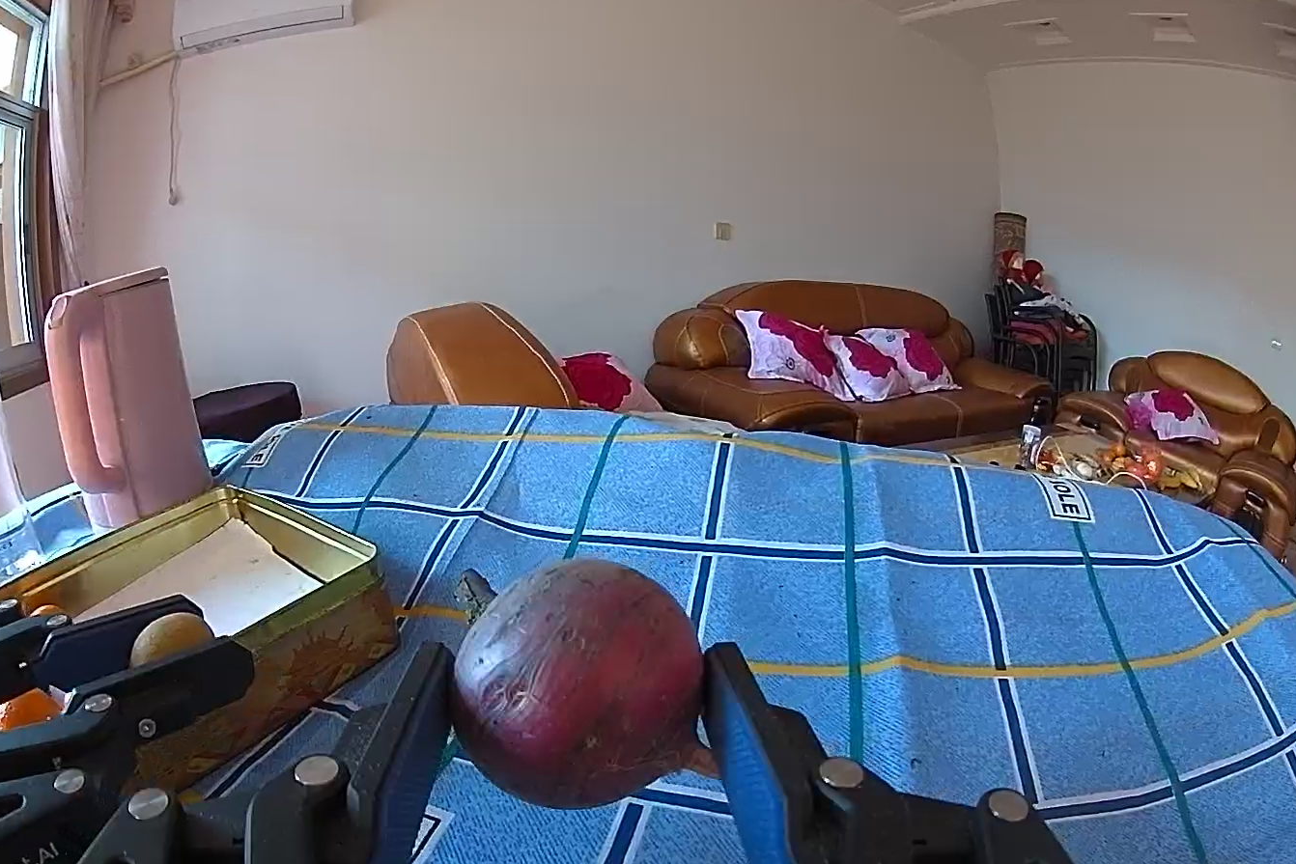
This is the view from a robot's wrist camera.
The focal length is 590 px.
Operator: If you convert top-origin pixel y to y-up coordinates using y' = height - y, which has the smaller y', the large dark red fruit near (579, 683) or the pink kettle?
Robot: The large dark red fruit.
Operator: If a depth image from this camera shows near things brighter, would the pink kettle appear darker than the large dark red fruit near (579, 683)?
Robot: Yes.
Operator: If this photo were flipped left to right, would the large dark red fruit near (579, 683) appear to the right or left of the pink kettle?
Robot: Left.
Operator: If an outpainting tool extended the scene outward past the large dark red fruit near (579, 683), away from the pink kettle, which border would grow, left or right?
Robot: Right.
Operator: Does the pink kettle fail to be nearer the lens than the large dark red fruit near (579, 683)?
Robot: Yes.
